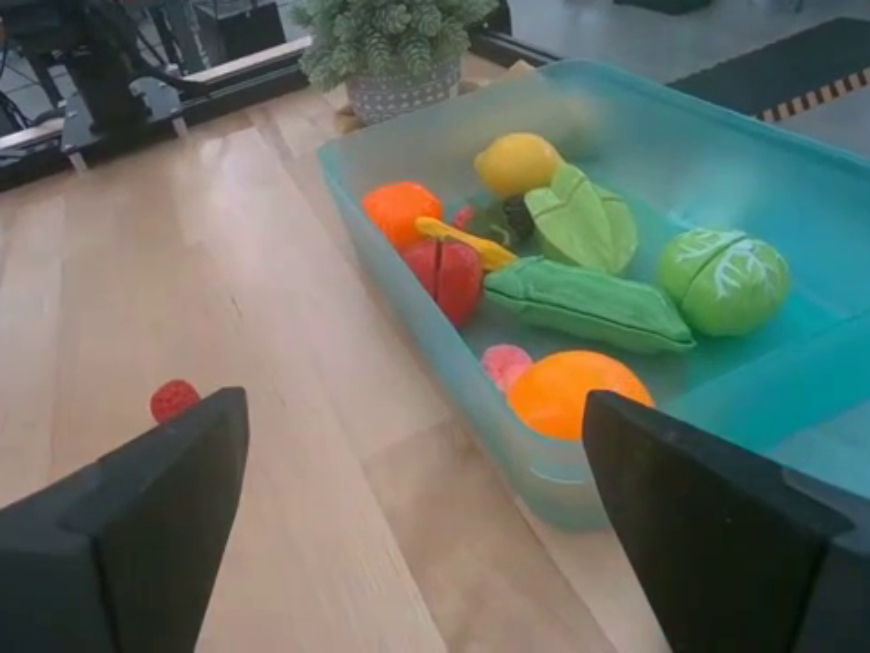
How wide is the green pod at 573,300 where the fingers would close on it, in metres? About 0.030 metres.
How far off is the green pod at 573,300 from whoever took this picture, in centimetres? Roughly 27.1 centimetres from the viewpoint.
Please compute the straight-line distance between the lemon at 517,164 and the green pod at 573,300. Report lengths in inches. My estimate is 4.8 inches.
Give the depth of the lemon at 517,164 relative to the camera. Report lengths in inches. That's 14.0 inches.
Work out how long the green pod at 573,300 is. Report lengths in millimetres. I make the green pod at 573,300 about 93 millimetres.
